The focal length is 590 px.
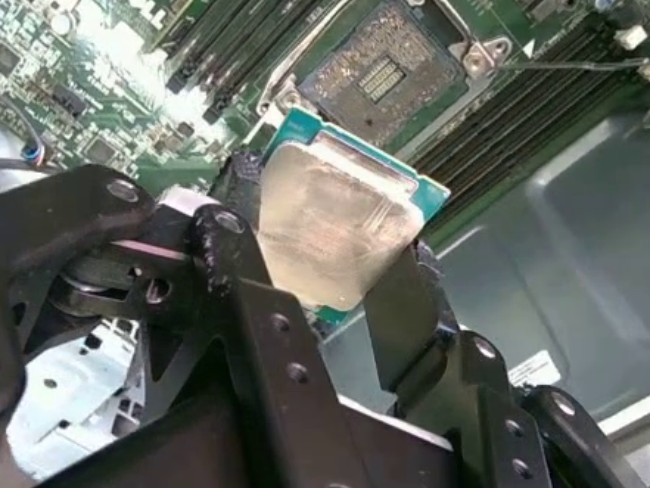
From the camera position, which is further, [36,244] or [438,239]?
[438,239]

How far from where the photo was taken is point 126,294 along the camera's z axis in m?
0.102

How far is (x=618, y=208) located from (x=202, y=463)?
23.6 cm

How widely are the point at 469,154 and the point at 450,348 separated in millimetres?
188

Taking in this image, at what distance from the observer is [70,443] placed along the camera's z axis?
0.280 metres

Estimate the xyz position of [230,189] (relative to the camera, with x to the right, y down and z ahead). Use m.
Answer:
(-0.021, -0.012, 0.131)

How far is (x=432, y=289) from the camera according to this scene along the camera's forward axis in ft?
0.455

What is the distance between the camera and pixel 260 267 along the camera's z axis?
104mm

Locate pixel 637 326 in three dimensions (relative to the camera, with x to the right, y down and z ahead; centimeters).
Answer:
(10.9, 2.9, 21.0)

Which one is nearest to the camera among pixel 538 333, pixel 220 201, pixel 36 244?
pixel 36 244

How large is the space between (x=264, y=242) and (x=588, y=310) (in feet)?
0.468

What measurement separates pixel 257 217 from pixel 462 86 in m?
0.183

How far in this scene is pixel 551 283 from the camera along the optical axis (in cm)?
25.0

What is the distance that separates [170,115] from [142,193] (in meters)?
0.185

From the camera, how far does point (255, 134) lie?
0.285 meters

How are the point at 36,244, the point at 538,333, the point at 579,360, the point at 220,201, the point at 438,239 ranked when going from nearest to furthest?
the point at 36,244, the point at 220,201, the point at 579,360, the point at 538,333, the point at 438,239

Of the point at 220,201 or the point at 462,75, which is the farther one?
the point at 462,75

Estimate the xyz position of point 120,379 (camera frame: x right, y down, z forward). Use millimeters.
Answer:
(-93, 61, 257)

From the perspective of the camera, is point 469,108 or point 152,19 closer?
point 152,19

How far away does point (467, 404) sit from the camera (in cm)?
10.0

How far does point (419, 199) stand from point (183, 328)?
6.7 cm

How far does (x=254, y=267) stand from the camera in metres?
0.103

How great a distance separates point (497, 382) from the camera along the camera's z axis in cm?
11.2
